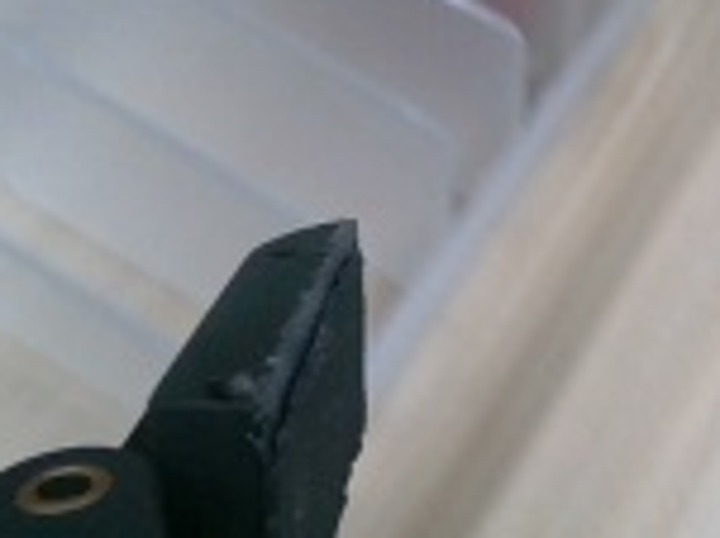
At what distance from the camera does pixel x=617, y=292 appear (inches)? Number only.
8.5
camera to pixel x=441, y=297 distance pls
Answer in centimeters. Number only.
21.1
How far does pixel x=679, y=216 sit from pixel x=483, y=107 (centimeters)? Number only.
5.0
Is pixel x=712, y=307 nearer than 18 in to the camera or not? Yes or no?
Yes.
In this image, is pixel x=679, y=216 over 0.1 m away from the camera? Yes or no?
Yes.
